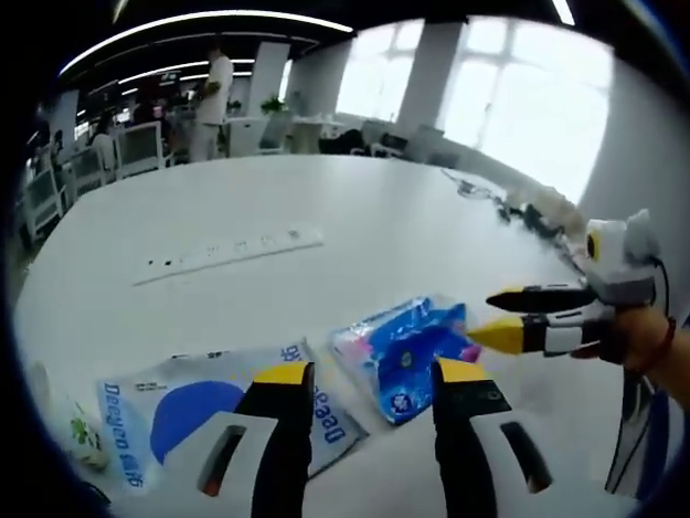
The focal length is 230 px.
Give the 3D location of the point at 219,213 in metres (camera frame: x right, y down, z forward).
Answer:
(-0.234, -0.083, 0.383)

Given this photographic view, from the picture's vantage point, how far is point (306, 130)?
2491mm

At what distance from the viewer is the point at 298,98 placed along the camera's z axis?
4435 millimetres

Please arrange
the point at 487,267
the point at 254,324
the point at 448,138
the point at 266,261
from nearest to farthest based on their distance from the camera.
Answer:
the point at 254,324
the point at 266,261
the point at 487,267
the point at 448,138

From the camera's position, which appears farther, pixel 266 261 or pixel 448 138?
pixel 448 138

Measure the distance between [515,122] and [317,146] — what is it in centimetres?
218.3

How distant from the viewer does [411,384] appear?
178mm

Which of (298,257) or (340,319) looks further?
(298,257)

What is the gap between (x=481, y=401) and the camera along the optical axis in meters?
0.062

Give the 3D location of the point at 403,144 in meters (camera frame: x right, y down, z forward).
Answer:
(0.589, -1.205, 2.187)

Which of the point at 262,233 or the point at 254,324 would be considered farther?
the point at 262,233

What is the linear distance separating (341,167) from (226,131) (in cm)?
229.7

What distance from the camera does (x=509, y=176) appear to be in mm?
1657

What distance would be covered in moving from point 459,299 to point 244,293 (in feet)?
0.920

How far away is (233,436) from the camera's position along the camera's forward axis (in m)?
0.053

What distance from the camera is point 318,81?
3825 millimetres

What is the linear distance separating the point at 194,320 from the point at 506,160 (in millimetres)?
2409

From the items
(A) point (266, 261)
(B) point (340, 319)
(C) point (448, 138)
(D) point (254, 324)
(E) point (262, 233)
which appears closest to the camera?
(D) point (254, 324)

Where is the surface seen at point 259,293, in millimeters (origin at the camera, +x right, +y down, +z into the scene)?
(-97, 38, 252)

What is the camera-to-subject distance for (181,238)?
0.307 m

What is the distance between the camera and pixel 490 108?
1613 millimetres

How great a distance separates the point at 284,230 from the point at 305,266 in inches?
3.79

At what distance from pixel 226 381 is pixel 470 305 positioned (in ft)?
1.009
